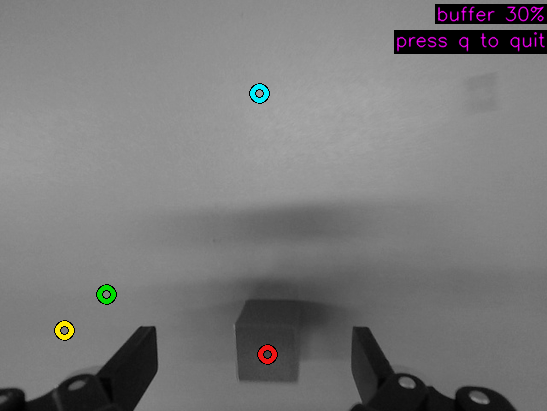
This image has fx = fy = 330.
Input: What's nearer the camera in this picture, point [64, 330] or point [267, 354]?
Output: point [267, 354]
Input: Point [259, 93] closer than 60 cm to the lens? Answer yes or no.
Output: Yes.
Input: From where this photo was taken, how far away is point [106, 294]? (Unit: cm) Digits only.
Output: 30.7
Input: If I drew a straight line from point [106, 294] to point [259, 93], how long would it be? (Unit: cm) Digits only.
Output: 22.9
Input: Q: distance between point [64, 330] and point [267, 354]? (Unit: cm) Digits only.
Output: 21.0
